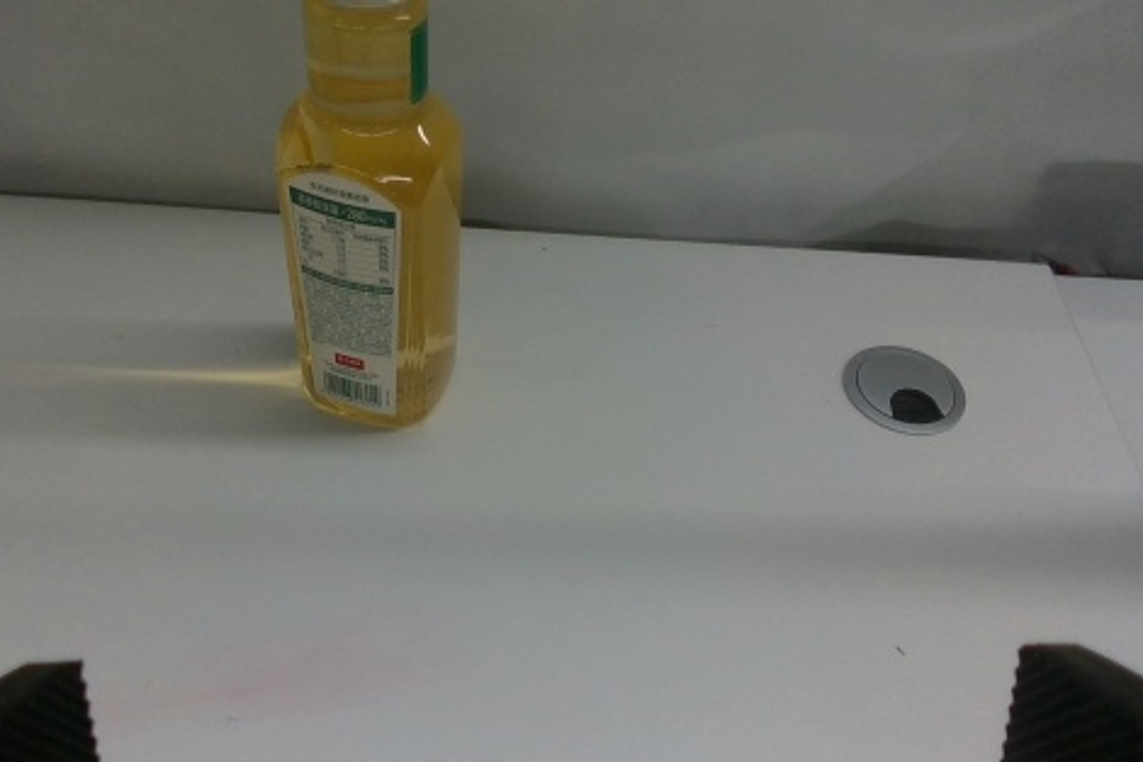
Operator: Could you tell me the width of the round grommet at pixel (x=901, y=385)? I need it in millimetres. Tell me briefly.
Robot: For the round grommet at pixel (x=901, y=385), the width is 55 mm.
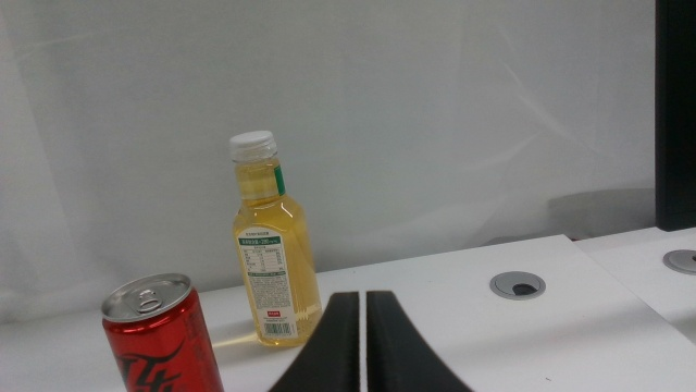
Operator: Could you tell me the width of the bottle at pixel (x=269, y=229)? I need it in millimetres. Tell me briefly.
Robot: For the bottle at pixel (x=269, y=229), the width is 66 mm.
